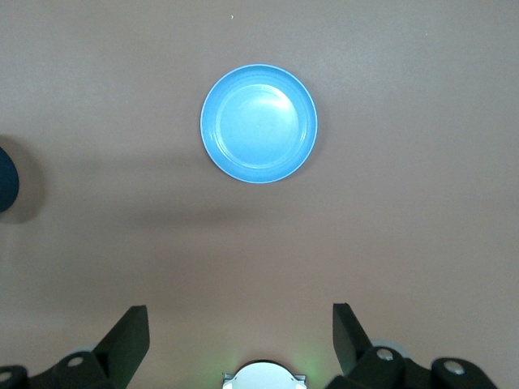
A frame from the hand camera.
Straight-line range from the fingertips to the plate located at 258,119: 425 mm.
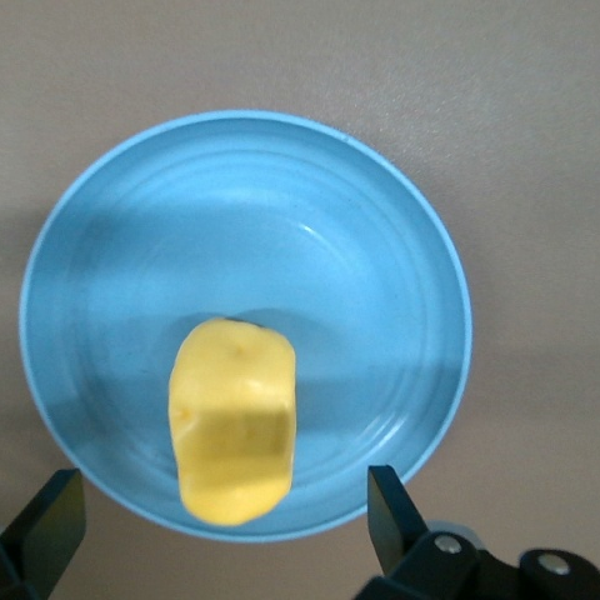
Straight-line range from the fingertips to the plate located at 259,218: 111 mm.
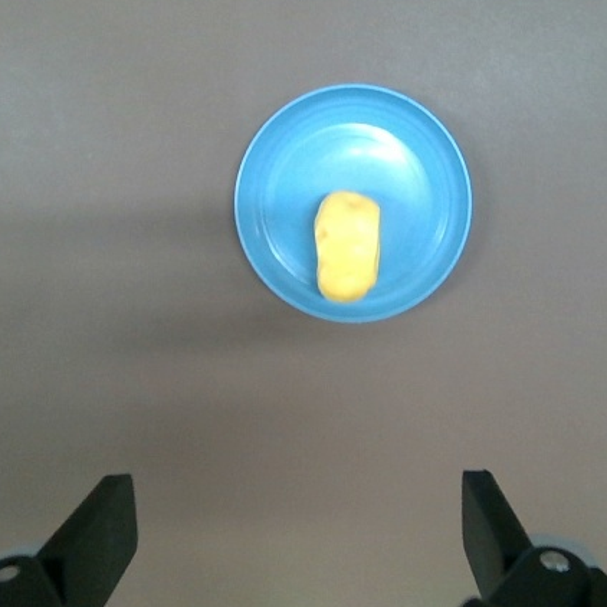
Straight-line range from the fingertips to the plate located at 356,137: 353 mm.
